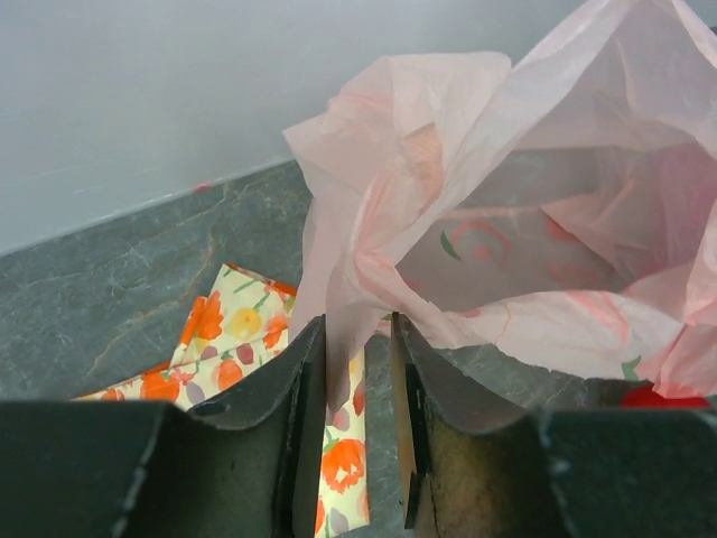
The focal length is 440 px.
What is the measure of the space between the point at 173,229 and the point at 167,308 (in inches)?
3.45

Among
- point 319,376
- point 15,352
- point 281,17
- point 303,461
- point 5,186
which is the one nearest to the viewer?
point 303,461

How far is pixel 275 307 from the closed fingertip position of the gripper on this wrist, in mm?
268

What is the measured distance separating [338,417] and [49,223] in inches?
13.95

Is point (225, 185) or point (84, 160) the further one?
point (225, 185)

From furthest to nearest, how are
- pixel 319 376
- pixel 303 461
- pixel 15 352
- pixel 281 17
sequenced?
pixel 15 352, pixel 281 17, pixel 319 376, pixel 303 461

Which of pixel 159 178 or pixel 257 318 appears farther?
pixel 159 178

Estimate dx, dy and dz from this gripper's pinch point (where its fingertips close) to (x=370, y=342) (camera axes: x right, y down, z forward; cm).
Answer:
(0.7, 5.3, 28.8)

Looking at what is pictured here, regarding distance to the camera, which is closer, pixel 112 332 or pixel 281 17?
pixel 281 17

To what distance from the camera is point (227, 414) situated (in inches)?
2.77

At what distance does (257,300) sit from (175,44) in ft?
0.712

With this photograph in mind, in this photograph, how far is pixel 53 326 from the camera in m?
0.429

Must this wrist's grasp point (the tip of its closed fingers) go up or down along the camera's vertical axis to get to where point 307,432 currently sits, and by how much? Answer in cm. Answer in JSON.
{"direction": "down", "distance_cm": 1.8}

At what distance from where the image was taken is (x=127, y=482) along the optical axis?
0.032 metres

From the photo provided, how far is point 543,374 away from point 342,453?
0.212 metres

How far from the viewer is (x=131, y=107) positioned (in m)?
0.363

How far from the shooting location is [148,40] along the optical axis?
0.317 metres

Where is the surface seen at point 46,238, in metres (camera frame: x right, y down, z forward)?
(-0.336, -0.034, 0.458)

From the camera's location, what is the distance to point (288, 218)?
18.82 inches

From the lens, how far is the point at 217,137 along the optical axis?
43.4 centimetres

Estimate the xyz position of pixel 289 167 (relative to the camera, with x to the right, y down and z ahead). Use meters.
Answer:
(-0.085, -0.117, 0.498)

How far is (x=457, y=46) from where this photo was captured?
0.448m

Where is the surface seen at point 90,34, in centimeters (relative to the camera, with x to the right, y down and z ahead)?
(-18.8, -16.2, 29.7)

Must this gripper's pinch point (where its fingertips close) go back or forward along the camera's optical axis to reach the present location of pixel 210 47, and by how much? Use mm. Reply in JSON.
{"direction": "forward", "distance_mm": 192}

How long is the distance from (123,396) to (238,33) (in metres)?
0.325

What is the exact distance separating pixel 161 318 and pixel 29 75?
229 millimetres

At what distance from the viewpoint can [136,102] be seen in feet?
1.182
